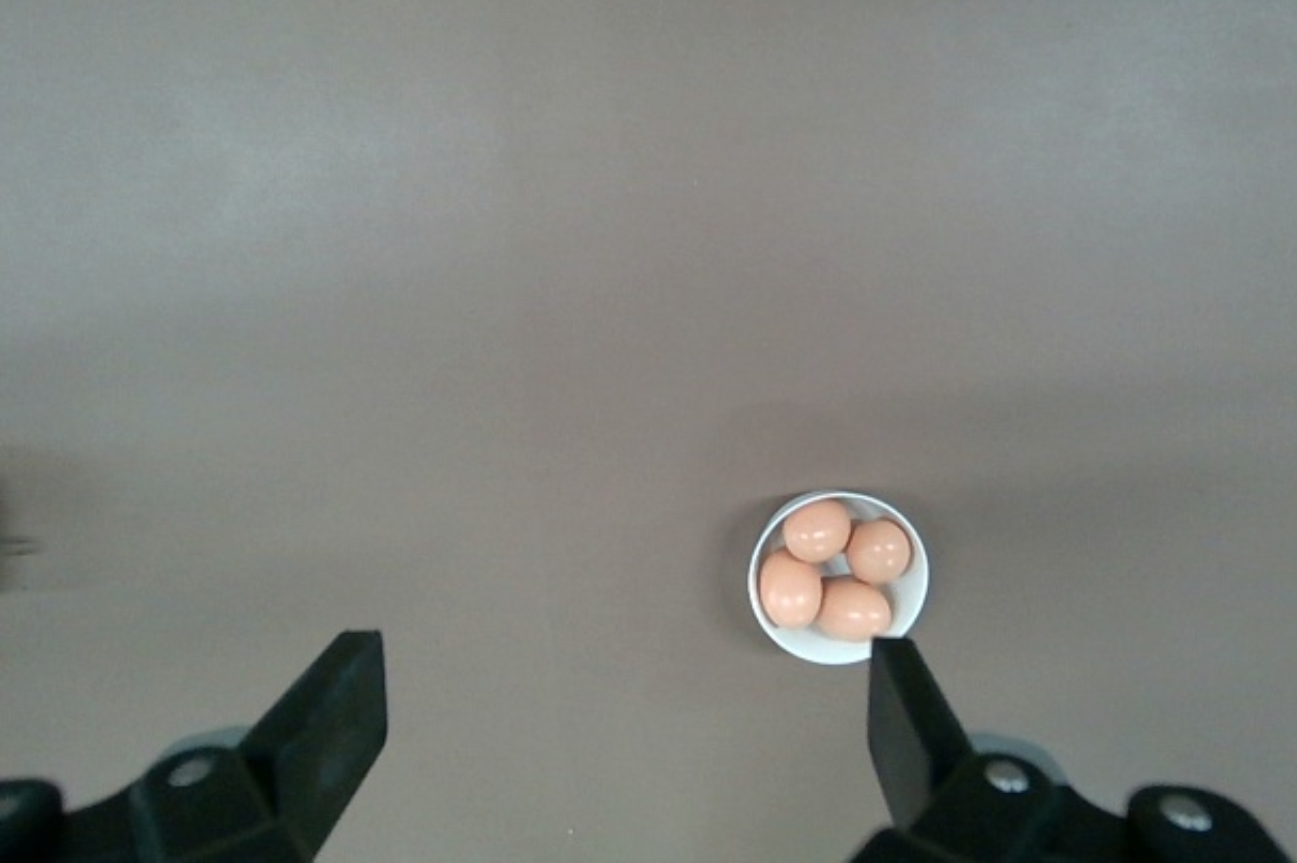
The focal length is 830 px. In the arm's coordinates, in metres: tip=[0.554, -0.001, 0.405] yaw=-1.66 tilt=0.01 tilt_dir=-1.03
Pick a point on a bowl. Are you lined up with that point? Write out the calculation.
Bowl: pixel (808, 644)
Going straight down, the gripper lands at: (660, 377)
Gap right in the image ~ 0.097 m
Gap up in the image ~ -0.179 m
Image right, in the arm's axes = (cos(yaw), sin(yaw)) = (cos(-1.66), sin(-1.66)) = (-0.089, -0.996)
Image up, in the arm's axes = (-sin(yaw), cos(yaw)) = (0.996, -0.089)
Move = gap right * image right + gap up * image up = 0.097 * (-0.089, -0.996) + (-0.179) * (0.996, -0.089) = (-0.187, -0.081) m
Goal = tip + move = (0.554, -0.001) + (-0.187, -0.081) = (0.367, -0.082) m
Length of the move = sqrt((-0.187)**2 + (-0.081)**2) = 0.204 m
Lined up (within 0.02 m)? 0.204 >= 0.02, so no
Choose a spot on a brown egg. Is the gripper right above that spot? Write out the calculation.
Brown egg: pixel (881, 547)
Going straight down, the gripper lands at: (660, 377)
Gap right in the image ~ 0.143 m
Gap up in the image ~ -0.111 m
Image right, in the arm's axes = (cos(yaw), sin(yaw)) = (cos(-1.66), sin(-1.66)) = (-0.089, -0.996)
Image up, in the arm's axes = (-sin(yaw), cos(yaw)) = (0.996, -0.089)
Move = gap right * image right + gap up * image up = 0.143 * (-0.089, -0.996) + (-0.111) * (0.996, -0.089) = (-0.123, -0.133) m
Goal = tip + move = (0.554, -0.001) + (-0.123, -0.133) = (0.431, -0.134) m
Length of the move = sqrt((-0.123)**2 + (-0.133)**2) = 0.181 m
Lined up (within 0.02 m)? 0.181 >= 0.02, so no
